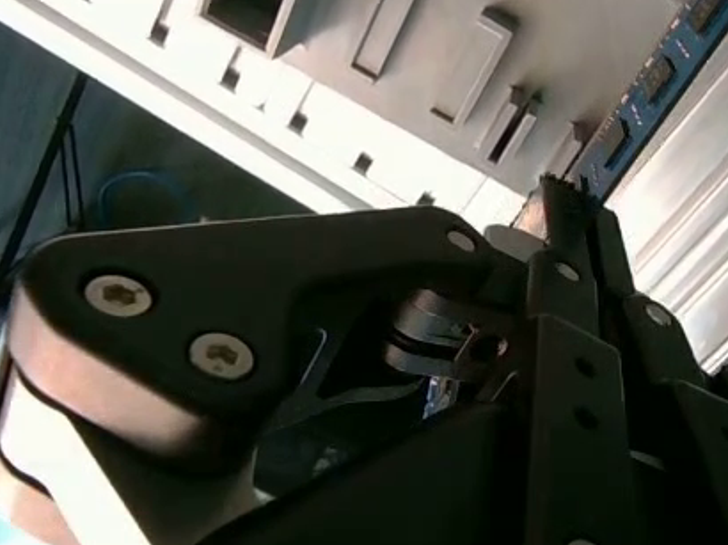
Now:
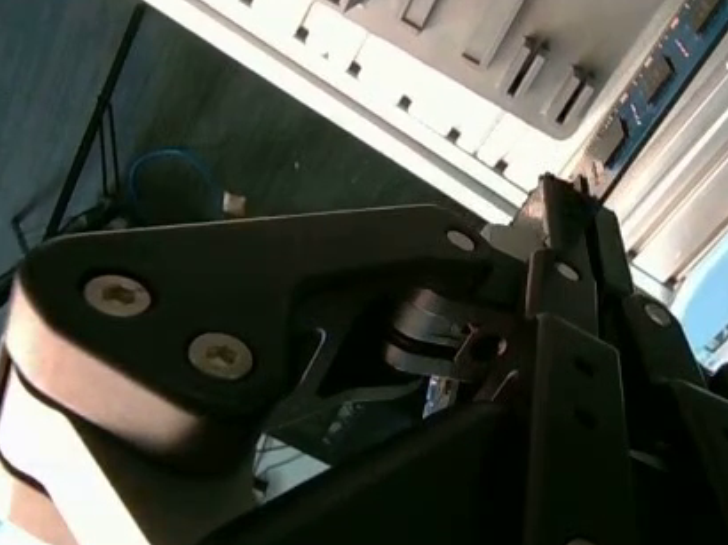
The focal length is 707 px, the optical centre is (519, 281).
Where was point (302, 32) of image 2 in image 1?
[231, 78]
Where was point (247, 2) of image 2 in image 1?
[159, 41]
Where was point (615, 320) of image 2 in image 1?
on the gripper
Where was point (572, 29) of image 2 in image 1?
[571, 77]
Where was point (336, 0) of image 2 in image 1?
[261, 44]
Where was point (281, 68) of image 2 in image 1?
[207, 122]
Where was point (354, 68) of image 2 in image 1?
[297, 121]
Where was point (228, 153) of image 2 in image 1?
[202, 176]
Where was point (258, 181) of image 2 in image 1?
[235, 206]
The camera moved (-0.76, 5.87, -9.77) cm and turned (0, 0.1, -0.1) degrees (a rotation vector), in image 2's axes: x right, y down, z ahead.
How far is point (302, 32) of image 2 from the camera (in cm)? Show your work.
Match in image 1: (231, 78)
Lens distortion: small
Corrected for the turn = (231, 78) rotated by (0, -0.1, 0.1) degrees = (230, 77)
Disparity in x = 230 - 302 = -72 px
Pixels from centre = 230 - 519 = -289 px
Depth = (focal length · move right - pixels from centre · move ahead) / disparity = (707 · (-0.76) - (-289) · (-9.77)) / (-72) = (-537.32 - 2823.53) / (-72) = -3360.85 / (-72) = 46.7 cm
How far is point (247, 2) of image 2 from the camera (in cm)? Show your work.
Match in image 1: (159, 41)
Lens distortion: small
Corrected for the turn = (159, 41) rotated by (0, -0.1, 0.1) degrees = (158, 40)
Disparity in x = 158 - 247 = -89 px
Pixels from centre = 158 - 519 = -361 px
Depth = (focal length · move right - pixels from centre · move ahead) / disparity = (707 · (-0.76) - (-361) · (-9.77)) / (-89) = (-537.32 - 3526.97) / (-89) = -4064.29 / (-89) = 45.7 cm
